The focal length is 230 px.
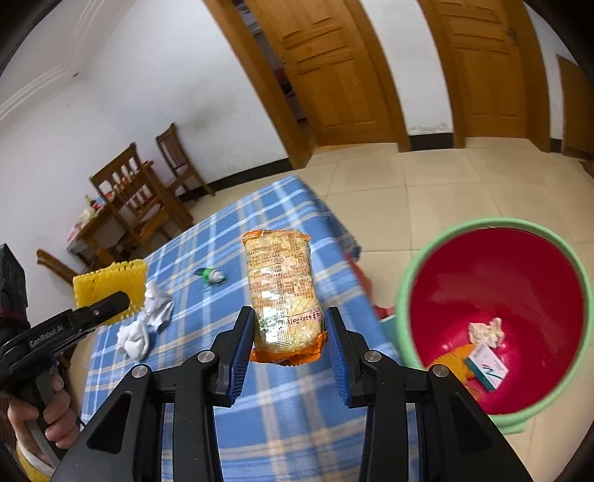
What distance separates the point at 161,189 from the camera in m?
1.446

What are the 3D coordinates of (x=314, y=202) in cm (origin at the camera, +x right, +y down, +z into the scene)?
(3.6, -8.1, 35.9)

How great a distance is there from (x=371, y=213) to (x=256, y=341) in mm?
1119

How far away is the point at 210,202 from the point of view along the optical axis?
7.231ft

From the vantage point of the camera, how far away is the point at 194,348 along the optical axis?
0.240 metres

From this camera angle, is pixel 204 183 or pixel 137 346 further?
pixel 204 183

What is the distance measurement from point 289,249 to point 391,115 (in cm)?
161.6

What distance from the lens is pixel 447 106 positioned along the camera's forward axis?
1.021 metres

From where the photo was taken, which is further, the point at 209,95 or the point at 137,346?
the point at 209,95

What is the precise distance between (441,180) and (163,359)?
1427 mm

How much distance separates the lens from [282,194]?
40.9cm

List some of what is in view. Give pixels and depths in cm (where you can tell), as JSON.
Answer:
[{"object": "red bin", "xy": [498, 267]}, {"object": "upright noodle packet", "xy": [282, 289], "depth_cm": 12.6}]

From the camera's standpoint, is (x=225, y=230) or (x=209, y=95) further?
(x=209, y=95)

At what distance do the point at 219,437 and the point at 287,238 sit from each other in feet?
0.616

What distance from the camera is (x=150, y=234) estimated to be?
4.403 feet

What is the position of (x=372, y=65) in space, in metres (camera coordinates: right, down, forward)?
(0.568, -1.322, 1.132)

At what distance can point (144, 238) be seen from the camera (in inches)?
50.78

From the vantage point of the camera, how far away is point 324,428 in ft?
0.433
